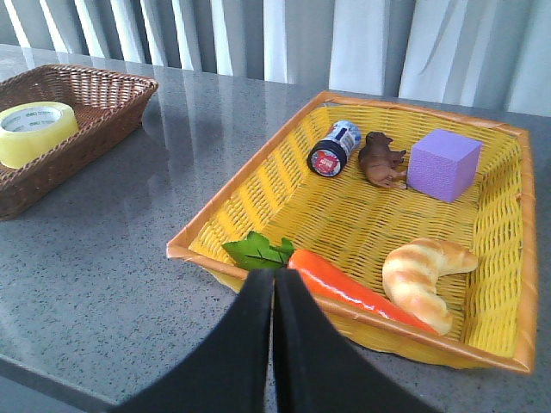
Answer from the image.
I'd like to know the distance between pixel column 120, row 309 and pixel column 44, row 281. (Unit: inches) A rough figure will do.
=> 4 in
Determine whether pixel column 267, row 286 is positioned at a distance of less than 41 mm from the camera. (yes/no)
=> No
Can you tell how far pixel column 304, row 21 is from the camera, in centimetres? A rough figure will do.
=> 81 cm
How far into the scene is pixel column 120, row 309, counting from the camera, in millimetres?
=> 411 mm
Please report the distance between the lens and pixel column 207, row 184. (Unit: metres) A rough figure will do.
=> 0.58 m
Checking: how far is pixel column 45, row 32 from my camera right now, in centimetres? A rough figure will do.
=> 104 cm
